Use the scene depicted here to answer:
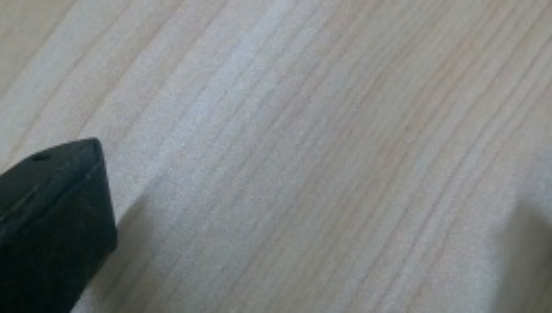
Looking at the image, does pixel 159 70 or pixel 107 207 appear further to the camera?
pixel 159 70

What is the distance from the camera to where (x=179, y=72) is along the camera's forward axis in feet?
0.37

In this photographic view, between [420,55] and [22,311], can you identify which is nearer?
[22,311]

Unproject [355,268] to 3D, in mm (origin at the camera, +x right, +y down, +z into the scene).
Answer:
(16, 22, 93)

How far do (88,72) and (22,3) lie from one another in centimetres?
2.9

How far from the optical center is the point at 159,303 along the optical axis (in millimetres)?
92

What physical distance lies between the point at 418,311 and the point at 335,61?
0.06 meters

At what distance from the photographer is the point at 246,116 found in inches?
4.23

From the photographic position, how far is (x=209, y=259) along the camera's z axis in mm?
95

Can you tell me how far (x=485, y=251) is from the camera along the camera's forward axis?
93 mm

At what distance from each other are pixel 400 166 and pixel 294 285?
0.03m

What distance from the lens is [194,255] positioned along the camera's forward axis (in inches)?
3.75

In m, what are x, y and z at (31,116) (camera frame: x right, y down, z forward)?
(-0.055, -0.009, 0.110)

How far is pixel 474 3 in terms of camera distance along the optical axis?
0.384 ft

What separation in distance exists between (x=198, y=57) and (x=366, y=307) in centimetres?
6.8

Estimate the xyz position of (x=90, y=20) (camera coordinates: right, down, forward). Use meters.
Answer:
(-0.046, -0.034, 0.121)

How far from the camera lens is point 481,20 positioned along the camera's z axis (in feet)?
0.38

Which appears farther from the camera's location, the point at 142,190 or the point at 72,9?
the point at 72,9

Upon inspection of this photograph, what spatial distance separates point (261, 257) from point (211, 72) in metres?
0.04

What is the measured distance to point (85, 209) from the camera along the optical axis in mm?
79

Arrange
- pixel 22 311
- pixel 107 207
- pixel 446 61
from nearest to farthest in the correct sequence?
pixel 22 311, pixel 107 207, pixel 446 61

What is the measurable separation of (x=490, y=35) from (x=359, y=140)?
44 mm

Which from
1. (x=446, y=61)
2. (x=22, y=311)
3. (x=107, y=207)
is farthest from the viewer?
(x=446, y=61)
